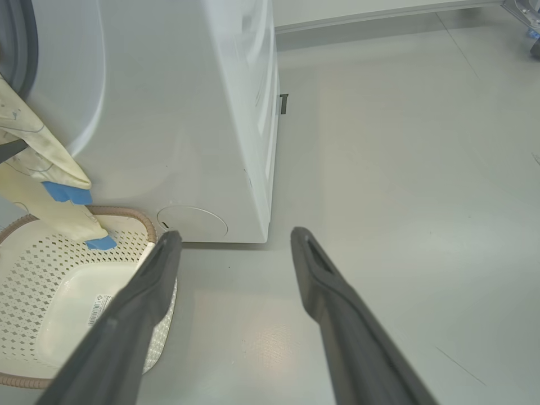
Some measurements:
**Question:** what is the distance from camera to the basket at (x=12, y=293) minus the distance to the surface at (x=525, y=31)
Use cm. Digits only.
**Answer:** -34.2

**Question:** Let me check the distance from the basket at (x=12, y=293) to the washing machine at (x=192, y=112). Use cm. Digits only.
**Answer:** 45.5

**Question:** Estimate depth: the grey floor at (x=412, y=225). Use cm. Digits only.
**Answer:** 47.0

